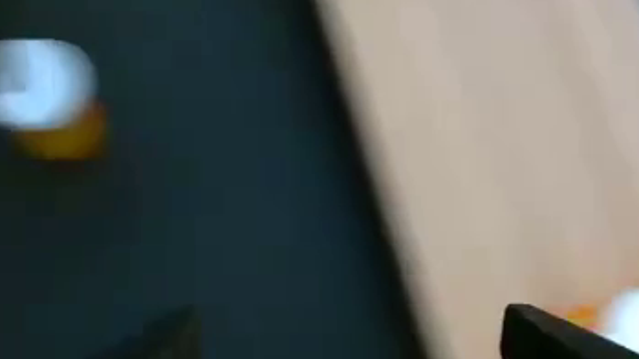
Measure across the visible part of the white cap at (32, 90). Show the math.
Actual size: about 4.5 cm
Opposite edges: (32, 39), (32, 129)
Size in the image = 129 - 39 = 90 px
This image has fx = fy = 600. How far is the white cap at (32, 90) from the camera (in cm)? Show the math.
Distance from the camera = focal length * actual size / size in the image = 600 * 4.5 / 90 = 30.0 cm
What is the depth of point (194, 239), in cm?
34.9
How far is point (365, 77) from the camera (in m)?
0.334
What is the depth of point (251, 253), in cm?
35.2
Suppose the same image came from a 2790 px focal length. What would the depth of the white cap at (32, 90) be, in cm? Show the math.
Distance from the camera = focal length * actual size / size in the image = 2790 * 4.5 / 90 = 139.5 cm
